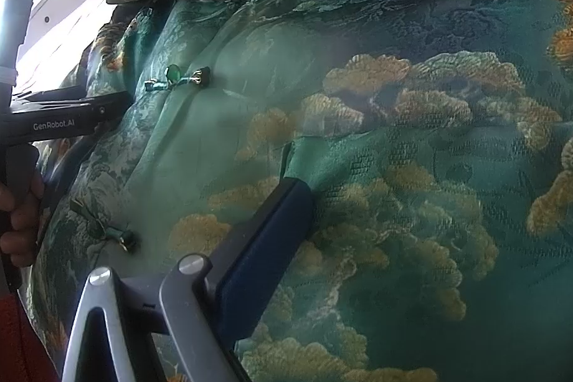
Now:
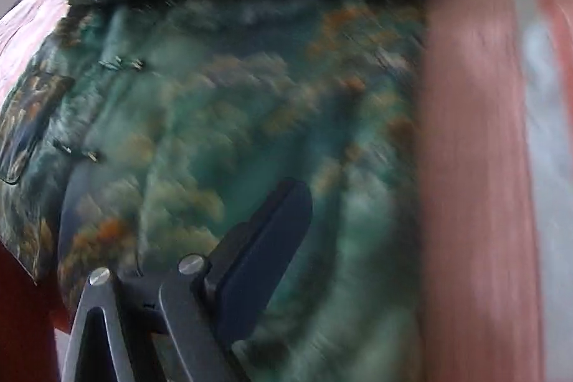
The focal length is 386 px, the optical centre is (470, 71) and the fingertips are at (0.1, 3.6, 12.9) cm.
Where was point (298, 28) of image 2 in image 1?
[506, 1]
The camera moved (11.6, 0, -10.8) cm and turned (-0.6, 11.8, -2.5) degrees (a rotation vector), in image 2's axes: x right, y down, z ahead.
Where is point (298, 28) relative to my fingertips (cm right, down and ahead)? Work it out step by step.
Same point in image 1: (506, 1)
Lens distortion: too large to triangulate
Depth ~ 27.6 cm
Right of the camera ~ -13.4 cm
Down from the camera ~ -3.3 cm
From the fingertips = (right, down, depth) - fingertips = (-13.4, -3.3, 27.6) - (0.1, 3.6, 12.9) = (-13.5, -6.9, 14.7) cm
Between the fingers? no
